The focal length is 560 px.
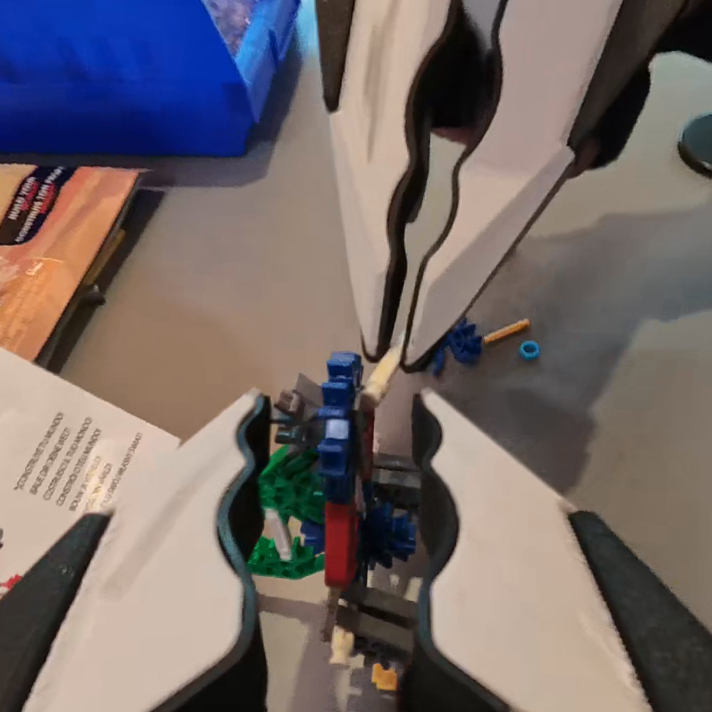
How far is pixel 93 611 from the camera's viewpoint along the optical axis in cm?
7.0

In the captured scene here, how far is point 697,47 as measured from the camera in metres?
0.24

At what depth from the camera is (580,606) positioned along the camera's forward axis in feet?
0.24

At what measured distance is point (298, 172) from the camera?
392 millimetres

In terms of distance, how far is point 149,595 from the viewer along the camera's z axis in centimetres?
7.2

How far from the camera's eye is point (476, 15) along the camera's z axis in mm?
180

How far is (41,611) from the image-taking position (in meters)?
0.07

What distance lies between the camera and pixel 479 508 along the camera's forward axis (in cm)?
9.1
